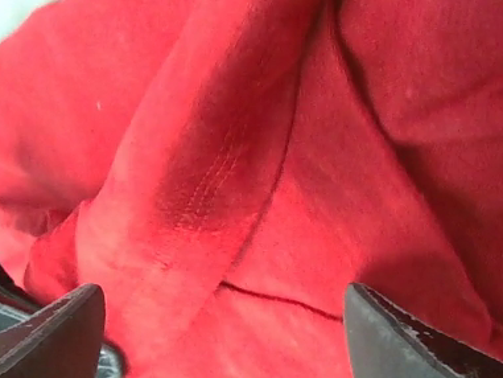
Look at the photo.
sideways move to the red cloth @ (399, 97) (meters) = 0.040 right
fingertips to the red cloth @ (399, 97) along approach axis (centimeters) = 1.5
